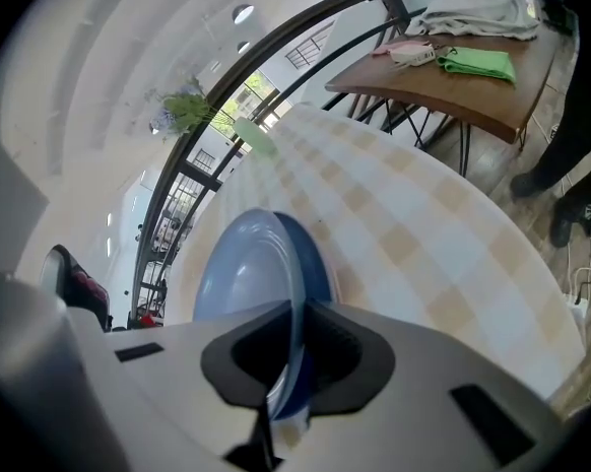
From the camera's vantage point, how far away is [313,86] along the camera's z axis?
1476 millimetres

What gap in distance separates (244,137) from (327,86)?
0.394 m

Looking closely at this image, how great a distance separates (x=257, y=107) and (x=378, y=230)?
719.3 centimetres

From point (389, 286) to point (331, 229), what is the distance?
9.0 centimetres

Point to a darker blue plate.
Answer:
(316, 267)

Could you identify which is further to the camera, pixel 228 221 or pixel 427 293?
pixel 228 221

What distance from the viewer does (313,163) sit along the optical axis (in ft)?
0.823

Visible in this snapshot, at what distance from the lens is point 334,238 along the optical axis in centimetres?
17.5

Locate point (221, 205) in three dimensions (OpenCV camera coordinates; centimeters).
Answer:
(-25.7, -10.4, 50.2)

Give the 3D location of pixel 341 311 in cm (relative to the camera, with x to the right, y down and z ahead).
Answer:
(2.7, 4.5, 8.5)

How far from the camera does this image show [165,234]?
3.180m

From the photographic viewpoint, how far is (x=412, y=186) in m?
0.130

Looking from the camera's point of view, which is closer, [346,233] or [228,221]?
[346,233]

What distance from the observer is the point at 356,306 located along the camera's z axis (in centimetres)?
13.4

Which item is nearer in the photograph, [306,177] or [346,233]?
[346,233]

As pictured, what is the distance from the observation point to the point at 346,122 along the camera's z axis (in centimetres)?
23.2

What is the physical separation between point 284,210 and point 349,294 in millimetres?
167

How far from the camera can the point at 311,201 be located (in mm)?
222
